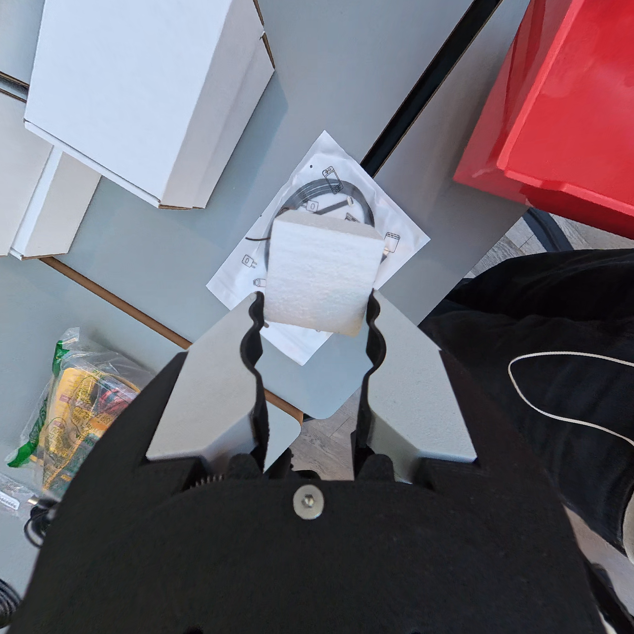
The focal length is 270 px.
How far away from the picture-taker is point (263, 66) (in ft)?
0.778

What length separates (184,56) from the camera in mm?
175

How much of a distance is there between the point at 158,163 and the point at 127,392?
0.871ft

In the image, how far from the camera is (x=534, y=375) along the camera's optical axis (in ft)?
1.093

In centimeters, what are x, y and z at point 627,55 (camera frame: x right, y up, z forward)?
(21.6, 18.1, 18.5)

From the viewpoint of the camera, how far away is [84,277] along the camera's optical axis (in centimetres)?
34.0

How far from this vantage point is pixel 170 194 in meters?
0.212

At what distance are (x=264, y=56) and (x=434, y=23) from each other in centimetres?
16.0

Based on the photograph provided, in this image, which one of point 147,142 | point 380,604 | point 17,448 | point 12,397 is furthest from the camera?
point 17,448

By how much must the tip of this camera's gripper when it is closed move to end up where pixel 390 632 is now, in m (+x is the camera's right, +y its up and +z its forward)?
(0.011, -0.058, -0.116)

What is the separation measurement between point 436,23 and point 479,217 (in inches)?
7.15

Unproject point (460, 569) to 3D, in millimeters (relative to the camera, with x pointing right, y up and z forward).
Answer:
(23, -40, 42)

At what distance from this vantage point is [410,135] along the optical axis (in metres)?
0.274

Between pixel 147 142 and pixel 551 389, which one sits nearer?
pixel 147 142

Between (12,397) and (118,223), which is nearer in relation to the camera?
(118,223)

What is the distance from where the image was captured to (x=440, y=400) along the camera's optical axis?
7.4cm

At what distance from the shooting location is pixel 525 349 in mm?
357

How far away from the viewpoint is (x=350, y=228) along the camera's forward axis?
0.404 ft

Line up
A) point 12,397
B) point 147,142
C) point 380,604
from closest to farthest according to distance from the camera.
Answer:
1. point 380,604
2. point 147,142
3. point 12,397

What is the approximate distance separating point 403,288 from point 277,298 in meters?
0.239

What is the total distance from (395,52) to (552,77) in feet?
0.450

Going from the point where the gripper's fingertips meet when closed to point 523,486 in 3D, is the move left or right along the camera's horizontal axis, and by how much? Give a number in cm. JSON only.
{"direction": "right", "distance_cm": 4.4}

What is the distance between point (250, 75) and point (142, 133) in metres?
0.108

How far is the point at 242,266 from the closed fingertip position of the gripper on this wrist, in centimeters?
19.6

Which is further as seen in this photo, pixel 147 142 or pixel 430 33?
pixel 430 33

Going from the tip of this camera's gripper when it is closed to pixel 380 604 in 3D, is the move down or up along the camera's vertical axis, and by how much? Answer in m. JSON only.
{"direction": "down", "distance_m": 0.057}

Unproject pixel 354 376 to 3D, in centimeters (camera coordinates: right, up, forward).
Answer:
(5.3, -8.4, 37.4)
